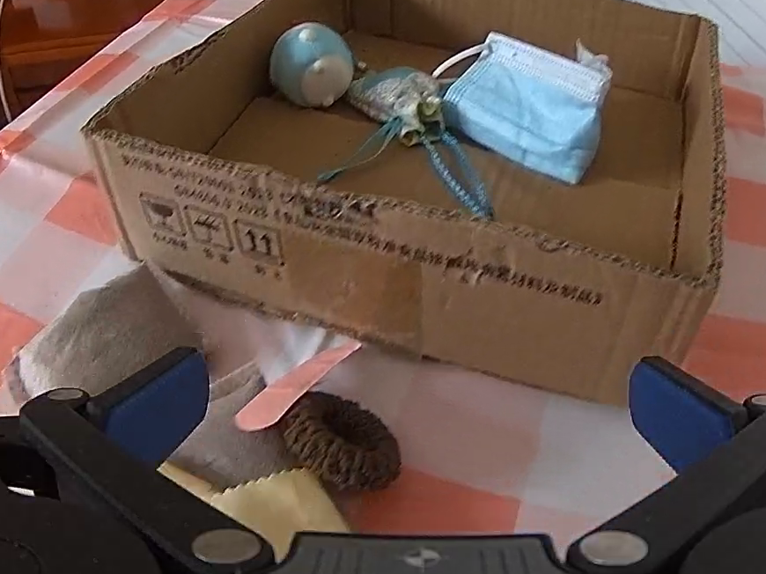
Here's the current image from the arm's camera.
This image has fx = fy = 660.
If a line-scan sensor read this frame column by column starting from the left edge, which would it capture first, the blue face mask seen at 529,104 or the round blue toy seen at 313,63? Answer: the round blue toy
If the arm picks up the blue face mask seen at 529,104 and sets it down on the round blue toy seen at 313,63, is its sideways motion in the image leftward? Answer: yes
